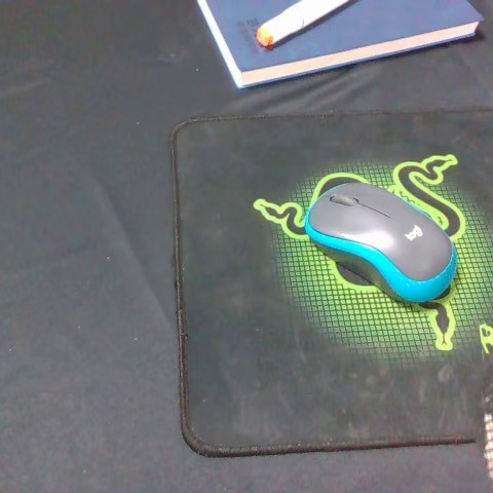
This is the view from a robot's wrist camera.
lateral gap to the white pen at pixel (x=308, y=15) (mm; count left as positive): -88
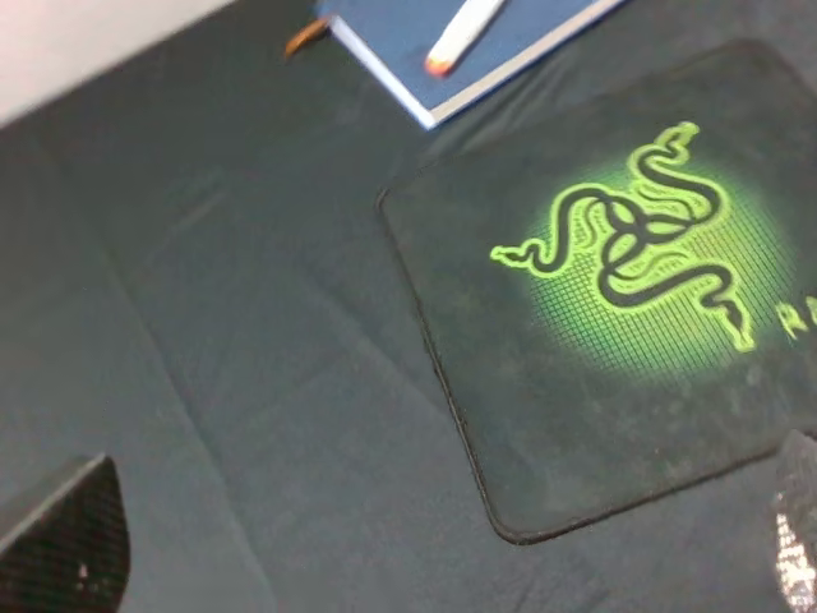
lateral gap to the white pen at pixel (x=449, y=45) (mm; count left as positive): -22
